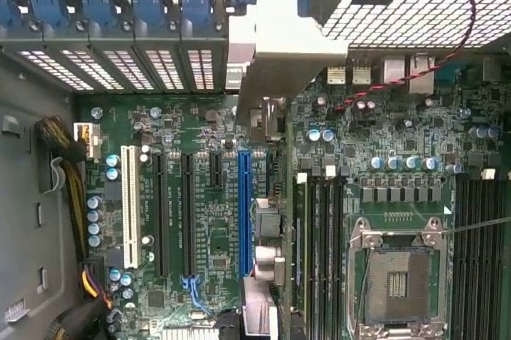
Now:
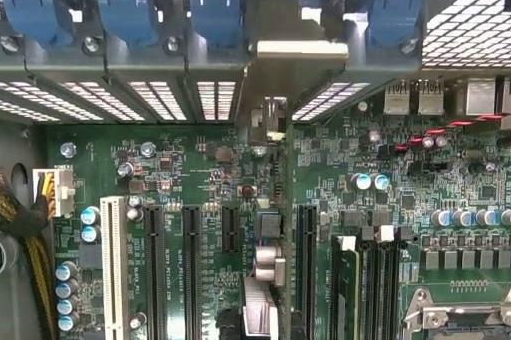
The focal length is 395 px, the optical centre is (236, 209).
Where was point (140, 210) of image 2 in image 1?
[150, 157]
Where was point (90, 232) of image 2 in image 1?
[113, 172]
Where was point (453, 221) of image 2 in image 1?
[384, 166]
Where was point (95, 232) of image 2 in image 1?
[116, 172]
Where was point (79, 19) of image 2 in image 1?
[119, 12]
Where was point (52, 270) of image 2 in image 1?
[84, 200]
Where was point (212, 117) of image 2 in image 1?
[202, 86]
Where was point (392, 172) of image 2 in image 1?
[337, 129]
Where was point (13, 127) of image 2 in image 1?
[60, 93]
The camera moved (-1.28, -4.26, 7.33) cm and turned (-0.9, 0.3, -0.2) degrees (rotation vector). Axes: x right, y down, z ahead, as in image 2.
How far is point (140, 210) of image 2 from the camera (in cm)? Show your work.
Same point in image 1: (150, 157)
Lens distortion: small
Corrected for the turn = (150, 157) rotated by (0.9, -0.3, 0.2) degrees = (148, 150)
Disparity in y = 150 - 210 = -60 px
Pixels from centre = 150 - 209 = -59 px
Depth = (focal length · move down - pixels from centre · move ahead) / disparity = (395 · (-4.26) - (-59) · 7.33) / (-60) = (-1682.7 - (-432.47)) / (-60) = -1250.23 / (-60) = 20.8 cm
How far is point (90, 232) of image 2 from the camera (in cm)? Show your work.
Same point in image 1: (113, 172)
Lens distortion: small
Corrected for the turn = (113, 172) rotated by (0.9, -0.3, 0.2) degrees = (111, 165)
Disparity in y = 165 - 232 = -67 px
Pixels from centre = 165 - 209 = -44 px
Depth = (focal length · move down - pixels from centre · move ahead) / disparity = (395 · (-4.26) - (-44) · 7.33) / (-67) = (-1682.7 - (-322.52)) / (-67) = -1360.18 / (-67) = 20.3 cm
